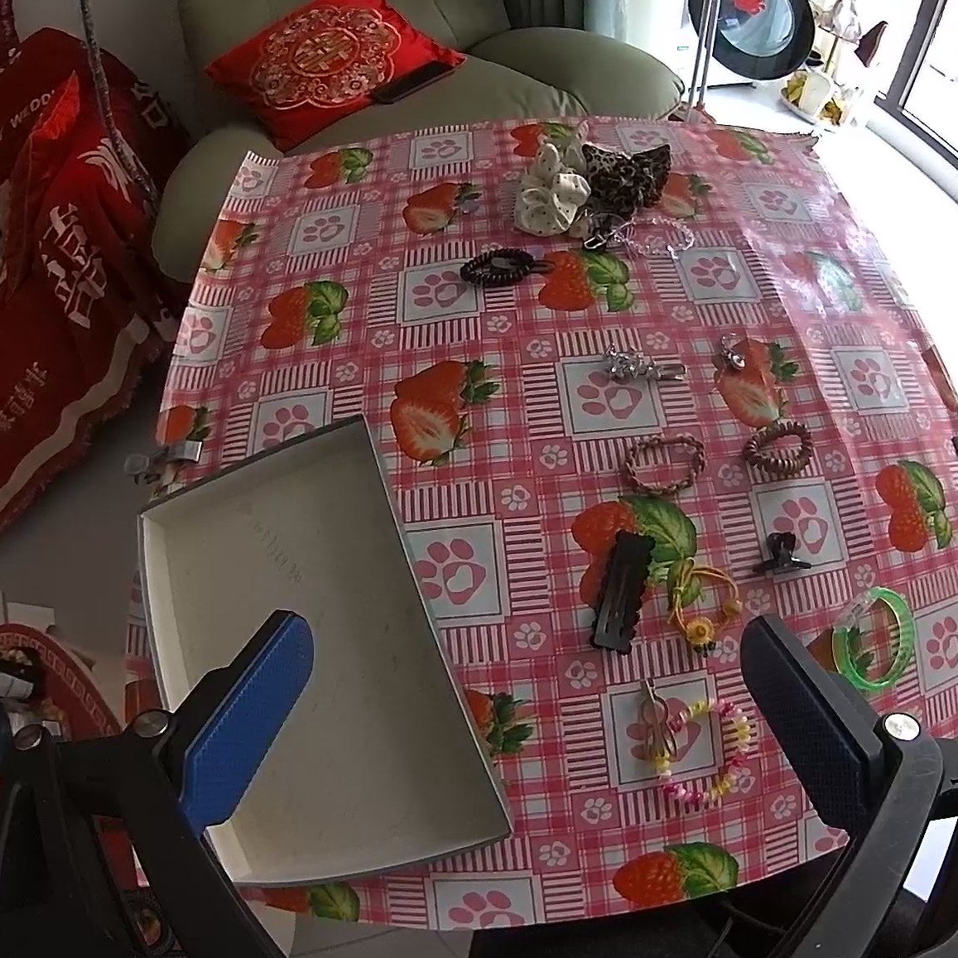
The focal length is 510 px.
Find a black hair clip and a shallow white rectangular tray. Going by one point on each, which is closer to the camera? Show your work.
Black hair clip: pixel (626, 569), depth ≈ 32.2 cm
Shallow white rectangular tray: pixel (377, 774), depth ≈ 27.4 cm
Comparison: 27.4 < 32.2
Closer to the camera: shallow white rectangular tray
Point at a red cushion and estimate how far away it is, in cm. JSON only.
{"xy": [304, 72], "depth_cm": 69.8}
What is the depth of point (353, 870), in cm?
23.0
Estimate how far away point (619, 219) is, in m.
0.447
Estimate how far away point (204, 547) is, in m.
0.335
